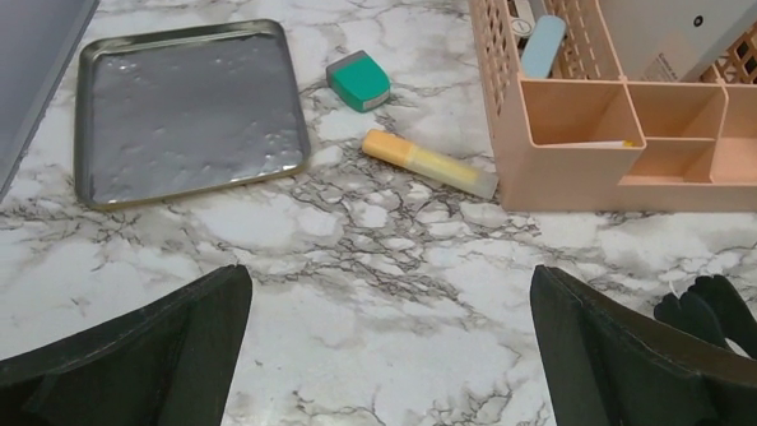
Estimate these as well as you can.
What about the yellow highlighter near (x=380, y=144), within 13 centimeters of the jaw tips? no
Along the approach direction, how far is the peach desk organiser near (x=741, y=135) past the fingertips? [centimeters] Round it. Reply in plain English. Counting only the direction the gripper points, the peach desk organiser near (x=741, y=135) is ahead of the jaw tips by 25 centimeters.
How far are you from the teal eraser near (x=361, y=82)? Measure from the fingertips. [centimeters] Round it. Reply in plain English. From the end effector fingertips to the teal eraser near (x=361, y=82) it is 33 centimeters.
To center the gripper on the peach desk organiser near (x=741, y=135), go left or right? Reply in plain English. Relative to my fingers, the peach desk organiser near (x=741, y=135) is on my right.
